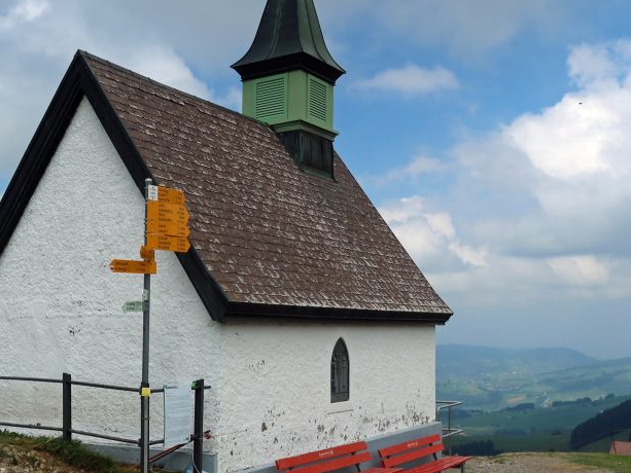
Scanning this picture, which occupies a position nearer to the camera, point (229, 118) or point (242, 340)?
point (242, 340)

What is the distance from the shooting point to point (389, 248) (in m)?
19.5

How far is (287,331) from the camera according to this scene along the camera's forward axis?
13191 mm

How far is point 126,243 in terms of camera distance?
12.8 meters

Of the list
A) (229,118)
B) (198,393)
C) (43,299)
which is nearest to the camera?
(198,393)

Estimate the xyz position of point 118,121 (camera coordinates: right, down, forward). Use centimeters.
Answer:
(-326, -191, 1265)

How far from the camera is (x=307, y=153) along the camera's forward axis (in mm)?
18819

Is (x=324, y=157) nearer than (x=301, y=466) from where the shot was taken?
No

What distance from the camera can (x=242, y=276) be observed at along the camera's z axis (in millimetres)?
12335

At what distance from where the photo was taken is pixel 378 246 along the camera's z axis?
18.9m

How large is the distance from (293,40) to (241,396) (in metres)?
10.4

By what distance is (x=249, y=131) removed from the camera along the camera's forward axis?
17.4 meters

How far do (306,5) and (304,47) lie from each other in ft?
6.78

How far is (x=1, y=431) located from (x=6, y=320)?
2108 mm

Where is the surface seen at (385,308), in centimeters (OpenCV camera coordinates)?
(140, 146, 1599)

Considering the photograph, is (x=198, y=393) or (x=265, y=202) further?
(x=265, y=202)

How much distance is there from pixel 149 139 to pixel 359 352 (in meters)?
5.96

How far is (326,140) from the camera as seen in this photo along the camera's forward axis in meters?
19.8

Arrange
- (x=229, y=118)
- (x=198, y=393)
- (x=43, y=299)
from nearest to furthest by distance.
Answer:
(x=198, y=393) → (x=43, y=299) → (x=229, y=118)

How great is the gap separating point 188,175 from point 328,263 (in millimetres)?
3640

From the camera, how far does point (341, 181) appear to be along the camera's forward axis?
2036cm

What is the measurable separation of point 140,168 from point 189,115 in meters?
3.14

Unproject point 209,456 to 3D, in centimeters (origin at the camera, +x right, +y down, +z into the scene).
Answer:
(-158, 326, 1158)
